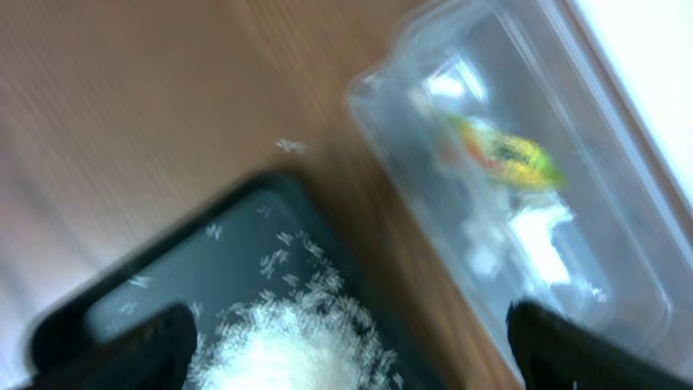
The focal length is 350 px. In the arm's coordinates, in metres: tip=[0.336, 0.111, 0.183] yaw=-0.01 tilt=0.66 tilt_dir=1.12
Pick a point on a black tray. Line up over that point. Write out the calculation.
Black tray: pixel (196, 270)
Where the gripper would land: (268, 268)
Offset right in the picture ≈ -0.052 m
Offset up in the picture ≈ -0.001 m
Picture right, in the arm's axes = (cos(yaw), sin(yaw)) = (cos(-0.01), sin(-0.01)) = (1.000, -0.010)
Picture up, in the arm's axes = (-sin(yaw), cos(yaw)) = (0.010, 1.000)
Move = offset right × picture right + offset up × picture up = -0.052 × (1.000, -0.010) + (-0.001) × (0.010, 1.000) = (-0.052, 0.000) m
Goal = tip + move = (0.336, 0.111) + (-0.052, 0.000) = (0.284, 0.111) m
Length of the move = √((-0.052)² + 0.000²) = 0.052 m
Lined up before the move (within 0.02 m)? 0.052 ≥ 0.02, so no
